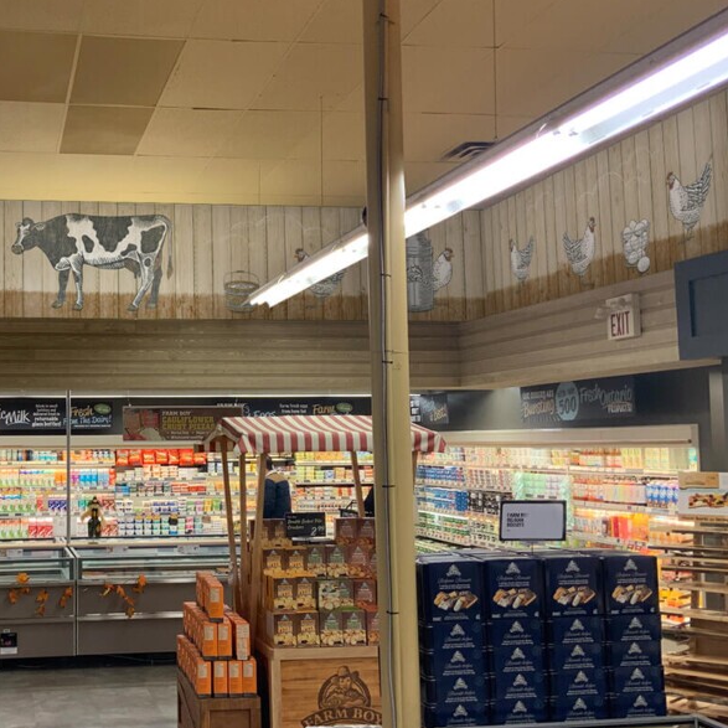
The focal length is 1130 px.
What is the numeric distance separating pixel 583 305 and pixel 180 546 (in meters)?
4.51

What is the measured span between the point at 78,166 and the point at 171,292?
183 cm

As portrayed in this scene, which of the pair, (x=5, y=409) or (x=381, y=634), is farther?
(x=5, y=409)

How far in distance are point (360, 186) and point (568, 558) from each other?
21.8 feet

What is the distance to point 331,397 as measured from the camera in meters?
13.2

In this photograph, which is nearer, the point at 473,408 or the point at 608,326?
the point at 608,326

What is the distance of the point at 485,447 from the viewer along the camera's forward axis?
12.8 m

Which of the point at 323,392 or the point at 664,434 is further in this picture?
the point at 323,392

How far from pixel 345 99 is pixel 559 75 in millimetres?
1415

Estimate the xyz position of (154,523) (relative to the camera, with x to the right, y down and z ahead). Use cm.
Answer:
(-248, 189, 1344)

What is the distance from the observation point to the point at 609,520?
10.2 metres

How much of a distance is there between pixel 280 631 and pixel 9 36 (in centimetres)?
386

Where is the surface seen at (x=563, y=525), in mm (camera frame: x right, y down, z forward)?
(891, 719, 5060)

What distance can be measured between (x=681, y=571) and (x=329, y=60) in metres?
3.97

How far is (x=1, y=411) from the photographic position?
41.5 feet

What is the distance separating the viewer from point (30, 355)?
10.9m

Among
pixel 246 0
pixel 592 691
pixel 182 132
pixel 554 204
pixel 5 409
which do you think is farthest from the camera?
pixel 5 409

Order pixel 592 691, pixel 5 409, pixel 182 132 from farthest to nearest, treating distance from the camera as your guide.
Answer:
pixel 5 409 → pixel 182 132 → pixel 592 691

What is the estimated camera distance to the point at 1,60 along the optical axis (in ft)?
21.9

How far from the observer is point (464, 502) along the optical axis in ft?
44.0

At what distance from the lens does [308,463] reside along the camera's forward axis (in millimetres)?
14228

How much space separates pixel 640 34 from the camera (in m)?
6.52

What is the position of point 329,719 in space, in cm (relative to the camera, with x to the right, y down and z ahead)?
(-22, 222, 708)
